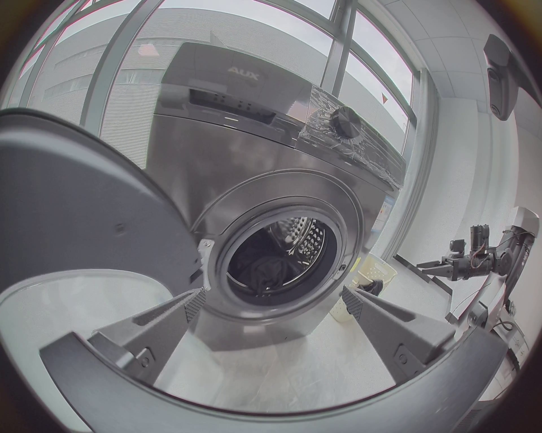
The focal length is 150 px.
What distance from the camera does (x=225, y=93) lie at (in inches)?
5.79

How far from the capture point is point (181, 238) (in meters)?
0.146

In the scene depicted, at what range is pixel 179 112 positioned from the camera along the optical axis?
148 millimetres

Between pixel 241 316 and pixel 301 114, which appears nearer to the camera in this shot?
pixel 301 114

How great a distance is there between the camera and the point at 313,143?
21.7 cm

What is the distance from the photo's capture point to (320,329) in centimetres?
63.1

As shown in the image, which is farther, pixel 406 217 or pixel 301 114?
pixel 406 217

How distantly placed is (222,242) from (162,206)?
0.506 ft

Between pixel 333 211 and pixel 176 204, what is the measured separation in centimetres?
29.7

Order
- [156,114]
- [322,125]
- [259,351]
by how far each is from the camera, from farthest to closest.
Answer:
1. [259,351]
2. [322,125]
3. [156,114]

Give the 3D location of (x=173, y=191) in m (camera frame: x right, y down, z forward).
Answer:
(-0.142, -0.036, 0.189)

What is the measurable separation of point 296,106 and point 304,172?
106 mm

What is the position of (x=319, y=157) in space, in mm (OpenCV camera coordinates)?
(83, -99, 232)

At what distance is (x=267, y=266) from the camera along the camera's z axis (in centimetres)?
43.5

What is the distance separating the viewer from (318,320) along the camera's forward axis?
0.518 metres

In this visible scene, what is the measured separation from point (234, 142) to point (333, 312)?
94.9 centimetres

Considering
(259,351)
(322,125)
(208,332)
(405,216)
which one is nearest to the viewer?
(322,125)

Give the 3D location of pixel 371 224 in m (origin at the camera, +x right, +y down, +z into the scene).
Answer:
(0.279, 0.023, 0.358)

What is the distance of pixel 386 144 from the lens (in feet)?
0.891

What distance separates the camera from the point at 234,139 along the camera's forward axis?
0.608 ft

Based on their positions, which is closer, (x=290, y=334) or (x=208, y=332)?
(x=208, y=332)

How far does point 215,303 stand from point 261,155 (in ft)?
1.116

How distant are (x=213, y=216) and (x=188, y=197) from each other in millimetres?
49
